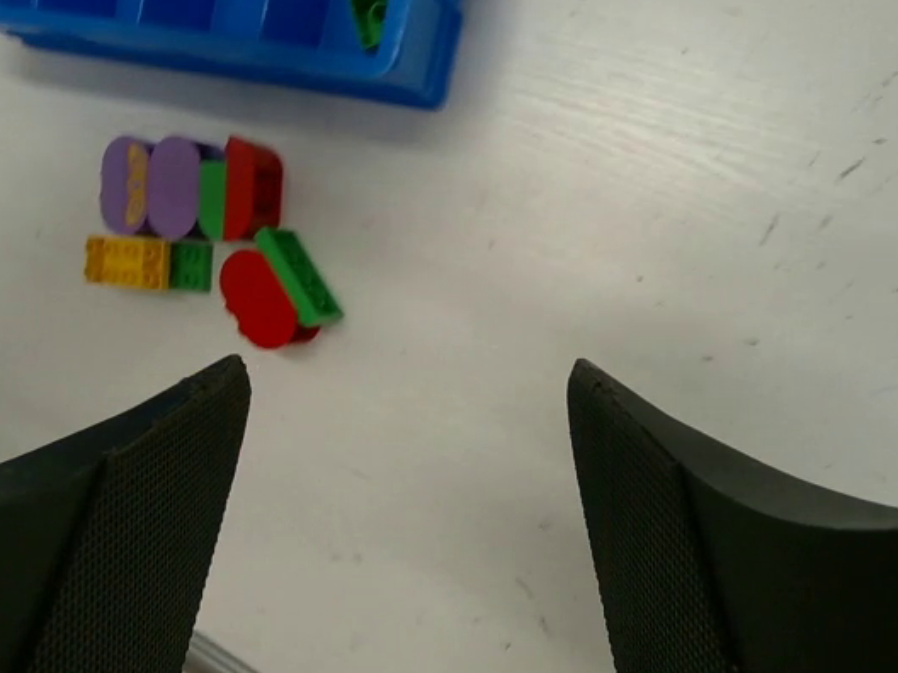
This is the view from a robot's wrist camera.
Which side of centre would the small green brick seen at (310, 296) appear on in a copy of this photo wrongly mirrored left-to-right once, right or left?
Right.
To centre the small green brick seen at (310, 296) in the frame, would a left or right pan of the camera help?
Left.
